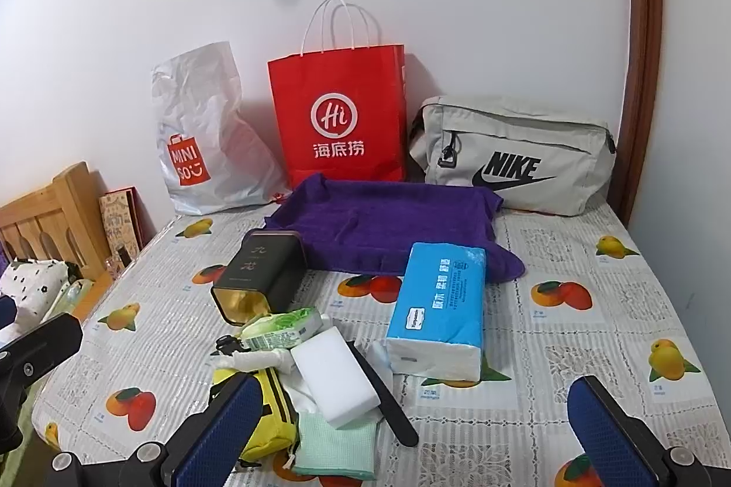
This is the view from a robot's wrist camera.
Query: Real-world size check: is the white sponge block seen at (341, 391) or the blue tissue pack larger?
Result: blue tissue pack
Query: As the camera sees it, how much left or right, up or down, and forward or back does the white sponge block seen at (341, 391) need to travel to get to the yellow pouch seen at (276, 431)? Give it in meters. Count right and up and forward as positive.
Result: -0.053, -0.031, -0.026
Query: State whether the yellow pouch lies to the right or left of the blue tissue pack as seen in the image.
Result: left
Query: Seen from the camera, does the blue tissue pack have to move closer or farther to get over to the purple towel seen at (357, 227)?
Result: farther
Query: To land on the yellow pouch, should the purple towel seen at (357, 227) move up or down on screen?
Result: down
